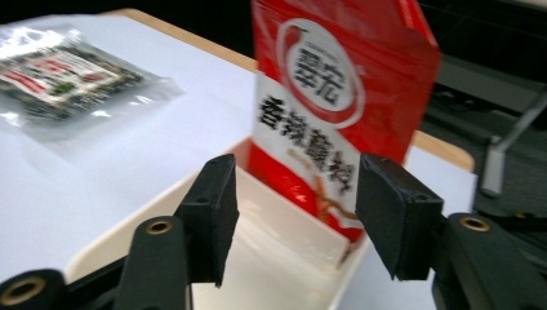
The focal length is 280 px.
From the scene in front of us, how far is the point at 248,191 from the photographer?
0.800 ft

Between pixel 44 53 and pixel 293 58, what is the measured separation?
0.439 meters

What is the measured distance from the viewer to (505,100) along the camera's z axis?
4.667ft

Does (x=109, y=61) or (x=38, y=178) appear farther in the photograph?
(x=109, y=61)

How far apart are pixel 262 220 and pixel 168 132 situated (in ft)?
0.586

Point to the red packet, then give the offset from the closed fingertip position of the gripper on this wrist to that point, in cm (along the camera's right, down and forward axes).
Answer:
(342, 83), offset (3.2, -4.9, 5.3)

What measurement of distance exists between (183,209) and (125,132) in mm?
314

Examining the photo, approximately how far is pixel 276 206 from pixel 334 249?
0.183ft

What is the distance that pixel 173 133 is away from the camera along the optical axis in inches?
13.68

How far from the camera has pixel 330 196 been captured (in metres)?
0.204

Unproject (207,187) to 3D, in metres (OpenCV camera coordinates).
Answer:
(-0.018, 0.009, 0.078)

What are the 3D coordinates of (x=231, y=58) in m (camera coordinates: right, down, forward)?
(-0.079, -0.183, 0.534)

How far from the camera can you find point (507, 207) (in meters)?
1.251

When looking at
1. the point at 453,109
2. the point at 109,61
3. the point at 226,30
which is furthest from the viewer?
the point at 453,109

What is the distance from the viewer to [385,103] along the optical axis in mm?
147

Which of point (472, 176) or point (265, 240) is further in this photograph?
point (472, 176)

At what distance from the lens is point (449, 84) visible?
1526 millimetres

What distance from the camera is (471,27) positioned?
1476 millimetres
